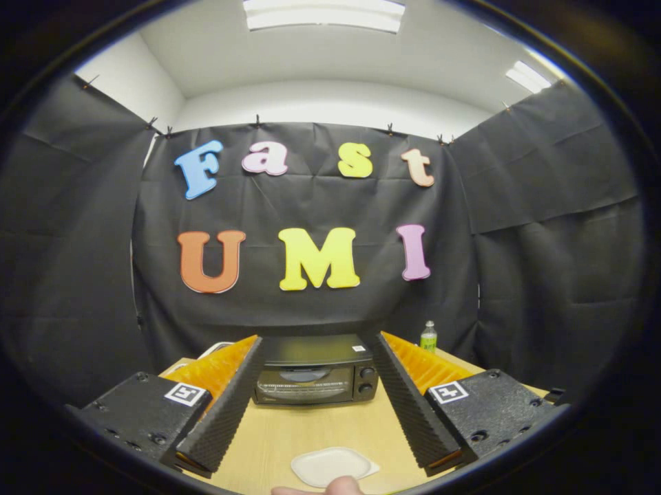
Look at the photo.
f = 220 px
Query: Can you measure the black toaster oven at (x=314, y=375) to the small green-labelled bottle at (x=428, y=337)?
Result: around 454 mm
Query: Estimate how far from the lens the black toaster oven at (x=314, y=375) is.
Result: around 431 mm
Query: Does pixel (x=268, y=237) appear closer to the camera than the small green-labelled bottle at (x=428, y=337) in this picture?
Result: nope
Query: For this image, determine the depth of pixel (x=242, y=159).
Result: around 975 mm
Query: What's the range from the camera to pixel (x=326, y=160)?
Result: around 1078 mm
Query: Is pixel (x=301, y=91) more than 2000 mm from where the picture was taken?
Result: nope
Query: Which one is closer to the lens, pixel (x=131, y=241) or pixel (x=500, y=230), in this image?
Result: pixel (x=131, y=241)
Query: Report the point-to-point distance between pixel (x=326, y=160) and pixel (x=373, y=208).
Result: around 379 mm
